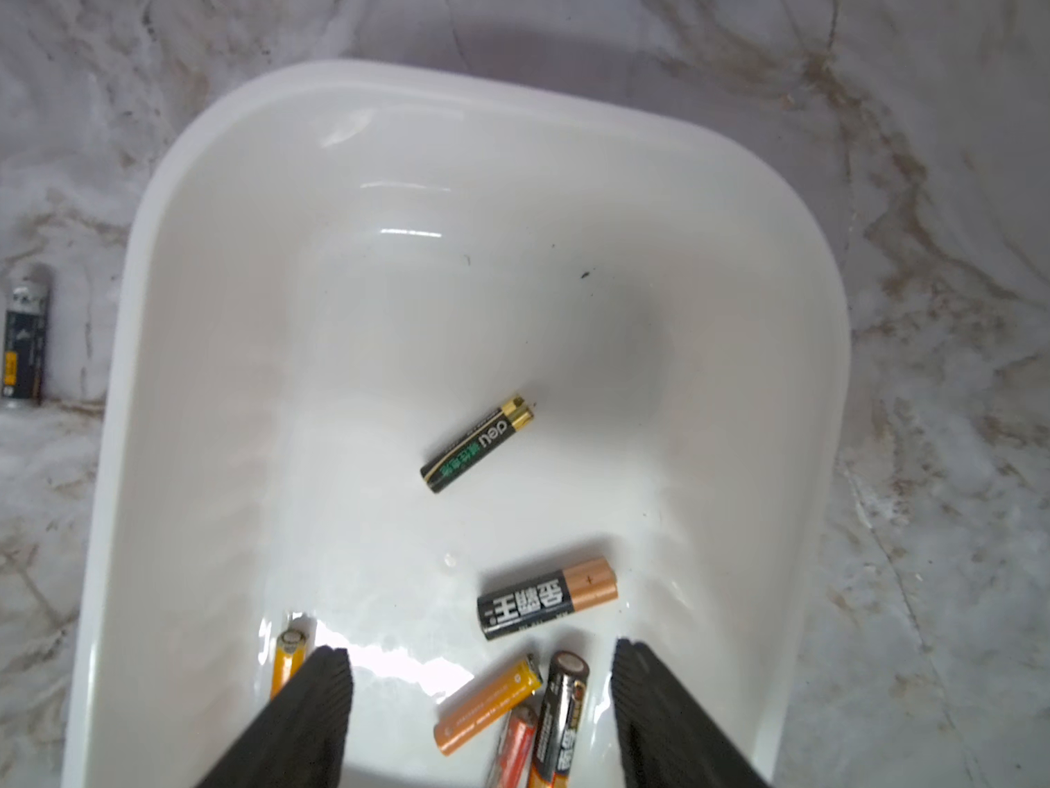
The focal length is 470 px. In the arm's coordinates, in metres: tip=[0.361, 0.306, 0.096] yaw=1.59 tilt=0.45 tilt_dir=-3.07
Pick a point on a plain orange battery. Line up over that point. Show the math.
Plain orange battery: at (487, 704)
Going straight down, the gripper lands at: (492, 548)
Offset right in the picture ~ -0.001 m
Offset up in the picture ~ -0.052 m
Picture right, in the arm's axes = (cos(yaw), sin(yaw)) = (cos(1.59), sin(1.59)) = (-0.019, 1.000)
Picture up, in the arm's axes = (-sin(yaw), cos(yaw)) = (-1.000, -0.019)
Move = offset right * picture right + offset up * picture up = -0.001 * (-0.019, 1.000) + (-0.052) * (-1.000, -0.019) = (0.052, 0.000) m
Goal = tip + move = (0.361, 0.306) + (0.052, 0.000) = (0.413, 0.306) m
Distance to move = sqrt(0.052**2 + 0.000**2) = 0.052 m
Lined up before the move (within 0.02 m)? 0.052 >= 0.02, so no
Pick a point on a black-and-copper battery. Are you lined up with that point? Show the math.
Black-and-copper battery: at (547, 598)
Going straight down, the gripper lands at: (492, 548)
Offset right in the picture ~ 0.020 m
Offset up in the picture ~ -0.014 m
Picture right, in the arm's axes = (cos(yaw), sin(yaw)) = (cos(1.59), sin(1.59)) = (-0.019, 1.000)
Picture up, in the arm's axes = (-sin(yaw), cos(yaw)) = (-1.000, -0.019)
Move = offset right * picture right + offset up * picture up = 0.020 * (-0.019, 1.000) + (-0.014) * (-1.000, -0.019) = (0.014, 0.020) m
Goal = tip + move = (0.361, 0.306) + (0.014, 0.020) = (0.375, 0.326) m
Distance to move = sqrt(0.014**2 + 0.020**2) = 0.024 m
Lined up (within 0.02 m)? 0.024 >= 0.02, so no
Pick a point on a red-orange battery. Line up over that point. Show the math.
Red-orange battery: at (508, 764)
Going straight down, the gripper lands at: (492, 548)
Offset right in the picture ~ 0.007 m
Offset up in the picture ~ -0.072 m
Picture right, in the arm's axes = (cos(yaw), sin(yaw)) = (cos(1.59), sin(1.59)) = (-0.019, 1.000)
Picture up, in the arm's axes = (-sin(yaw), cos(yaw)) = (-1.000, -0.019)
Move = offset right * picture right + offset up * picture up = 0.007 * (-0.019, 1.000) + (-0.072) * (-1.000, -0.019) = (0.072, 0.008) m
Goal = tip + move = (0.361, 0.306) + (0.072, 0.008) = (0.433, 0.314) m
Distance to move = sqrt(0.072**2 + 0.008**2) = 0.072 m
Lined up before the move (within 0.02 m)? 0.072 >= 0.02, so no
